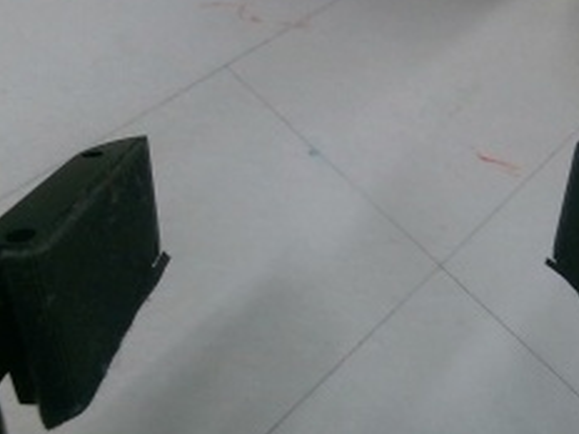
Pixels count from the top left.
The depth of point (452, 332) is 13.8 cm.
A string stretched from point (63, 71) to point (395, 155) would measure 10.6 cm.
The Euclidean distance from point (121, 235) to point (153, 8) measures 12.2 cm.
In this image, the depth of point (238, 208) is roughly 15.2 cm.
